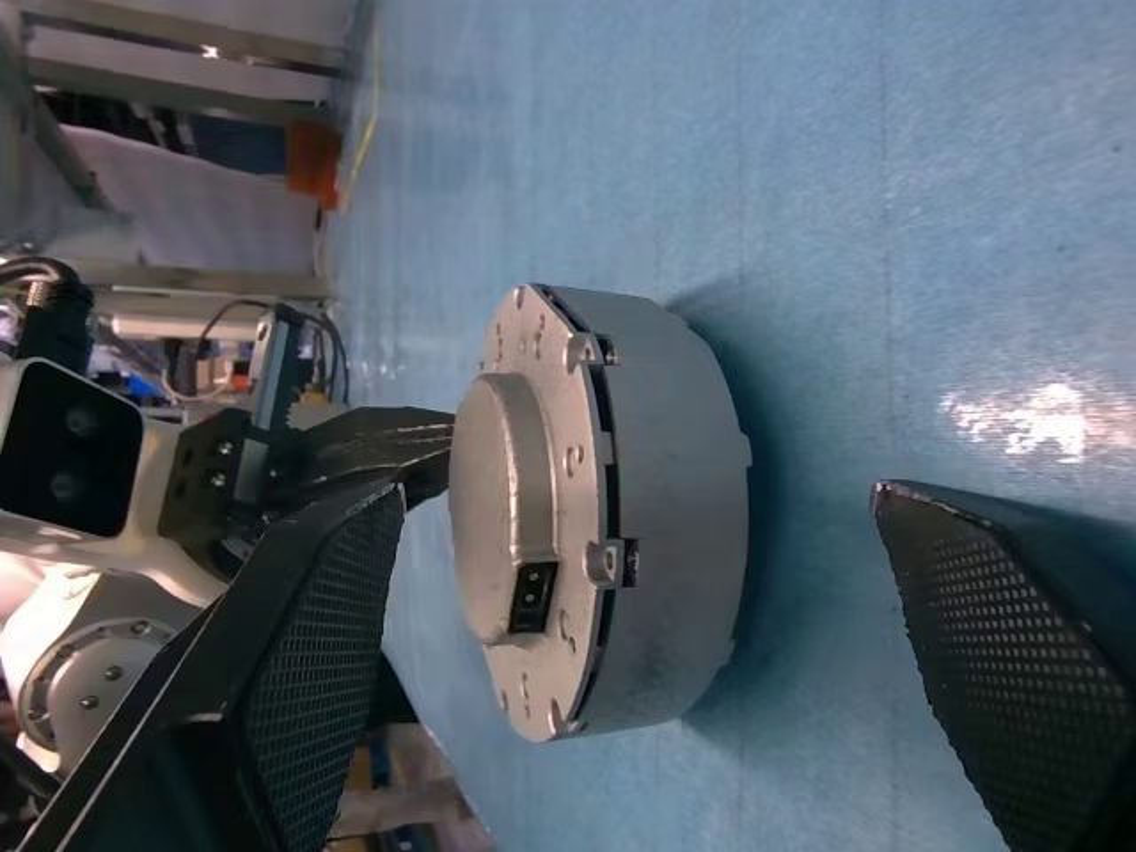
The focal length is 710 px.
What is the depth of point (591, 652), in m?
0.116
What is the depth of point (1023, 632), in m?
0.070
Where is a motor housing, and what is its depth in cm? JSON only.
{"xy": [666, 515], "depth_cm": 11.7}
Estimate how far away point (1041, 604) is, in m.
0.067
